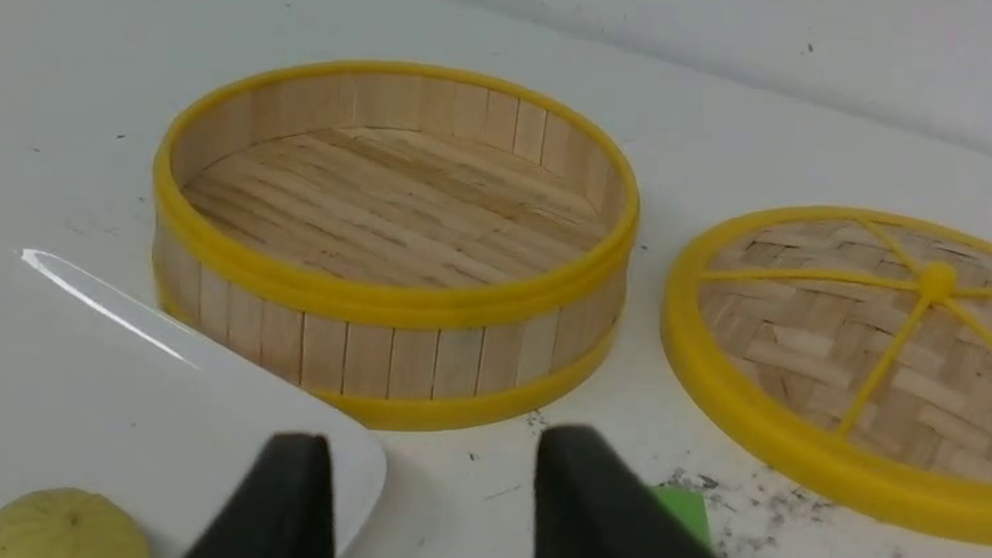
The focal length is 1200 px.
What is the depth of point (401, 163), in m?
0.629
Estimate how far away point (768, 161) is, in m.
0.723
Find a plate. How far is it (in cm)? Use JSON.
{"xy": [7, 386], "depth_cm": 48.8}
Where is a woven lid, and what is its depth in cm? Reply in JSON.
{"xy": [876, 336], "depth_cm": 51.4}
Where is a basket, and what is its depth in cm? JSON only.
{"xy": [392, 243], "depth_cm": 56.1}
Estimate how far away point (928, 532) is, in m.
0.460
